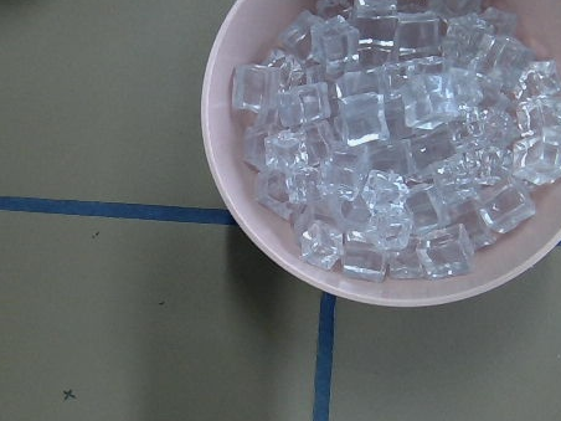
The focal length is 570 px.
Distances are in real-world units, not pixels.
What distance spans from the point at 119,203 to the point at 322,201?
0.15m

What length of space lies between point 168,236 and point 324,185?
12.3 centimetres

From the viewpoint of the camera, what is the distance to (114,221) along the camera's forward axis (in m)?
0.39

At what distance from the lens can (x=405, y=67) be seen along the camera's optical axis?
328mm

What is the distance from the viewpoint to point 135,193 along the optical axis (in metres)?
0.39

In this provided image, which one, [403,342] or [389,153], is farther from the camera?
[403,342]

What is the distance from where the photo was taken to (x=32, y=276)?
0.39m

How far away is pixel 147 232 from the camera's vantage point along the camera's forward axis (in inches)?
15.35

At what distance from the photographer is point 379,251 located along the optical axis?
0.32 metres

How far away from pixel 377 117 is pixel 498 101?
68mm

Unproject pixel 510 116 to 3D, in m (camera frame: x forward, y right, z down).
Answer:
(0.323, 0.128, -0.053)

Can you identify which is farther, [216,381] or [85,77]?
[85,77]

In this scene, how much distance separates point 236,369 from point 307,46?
0.21 metres

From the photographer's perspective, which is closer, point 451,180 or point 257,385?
point 451,180

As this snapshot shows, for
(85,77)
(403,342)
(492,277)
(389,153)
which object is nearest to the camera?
(492,277)

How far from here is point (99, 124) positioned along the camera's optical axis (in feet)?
1.32

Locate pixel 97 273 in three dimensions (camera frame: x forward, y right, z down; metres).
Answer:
(0.388, -0.124, 0.043)

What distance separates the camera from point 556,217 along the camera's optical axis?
292 millimetres

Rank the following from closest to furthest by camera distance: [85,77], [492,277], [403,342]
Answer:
[492,277] → [403,342] → [85,77]

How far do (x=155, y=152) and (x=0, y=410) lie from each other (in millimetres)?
203

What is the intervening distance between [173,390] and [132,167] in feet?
0.50

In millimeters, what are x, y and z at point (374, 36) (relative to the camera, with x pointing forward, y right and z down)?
(334, 54, -100)

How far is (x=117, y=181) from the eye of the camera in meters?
0.40
